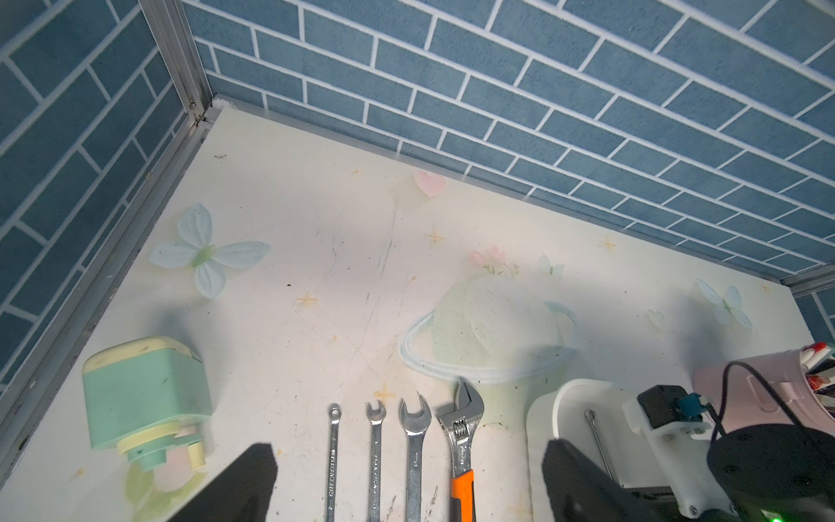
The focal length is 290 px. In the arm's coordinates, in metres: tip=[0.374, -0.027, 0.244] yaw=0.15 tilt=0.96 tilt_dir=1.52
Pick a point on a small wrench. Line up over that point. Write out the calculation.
Small wrench: at (335, 412)
Where the gripper would land: (345, 437)
Gap right in the picture ≈ -0.014 m
Gap up in the picture ≈ 0.022 m
Picture right, in the arm's axes = (cos(yaw), sin(yaw)) = (cos(0.15), sin(0.15)) = (0.989, 0.149)
Picture up, in the arm's axes = (-sin(yaw), cos(yaw)) = (-0.149, 0.989)
Move = gap right × picture right + gap up × picture up = -0.014 × (0.989, 0.149) + 0.022 × (-0.149, 0.989) = (-0.017, 0.020) m
Goal = tip + move = (0.374, -0.027) + (-0.017, 0.020) = (0.357, -0.007) m
Distance to move = √((-0.017)² + 0.020²) = 0.026 m
Already lined up (within 0.02 m)? 0.026 ≥ 0.02, so no
